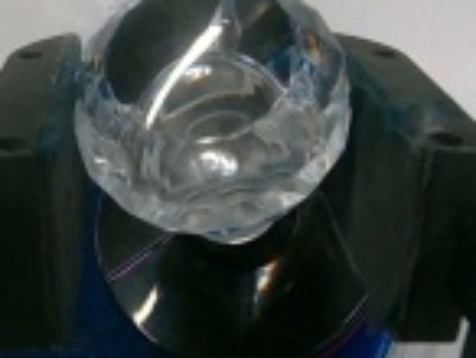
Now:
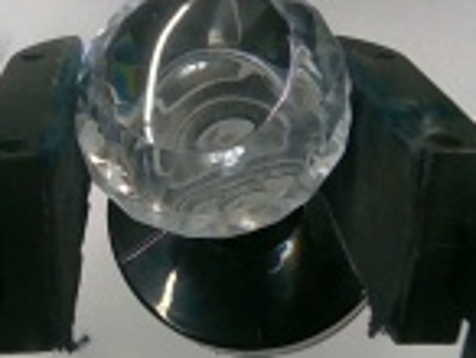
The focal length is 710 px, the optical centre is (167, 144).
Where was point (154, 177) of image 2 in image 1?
moved
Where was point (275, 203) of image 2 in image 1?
moved
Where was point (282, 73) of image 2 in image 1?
moved
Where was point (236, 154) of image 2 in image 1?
moved
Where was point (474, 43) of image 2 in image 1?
out of view
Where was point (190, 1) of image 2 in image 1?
moved
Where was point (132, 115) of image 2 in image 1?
moved
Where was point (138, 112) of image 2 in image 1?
moved
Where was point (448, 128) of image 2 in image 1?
on the gripper
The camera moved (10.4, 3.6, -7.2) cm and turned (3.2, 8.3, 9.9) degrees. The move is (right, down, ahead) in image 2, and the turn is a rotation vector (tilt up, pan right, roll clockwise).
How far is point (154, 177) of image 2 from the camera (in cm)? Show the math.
Same point in image 1: it moved, so can't triangulate
Depth by eye ≈ 9.4 cm
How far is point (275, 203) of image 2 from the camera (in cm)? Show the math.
Same point in image 1: it moved, so can't triangulate
Depth by eye ≈ 9.5 cm
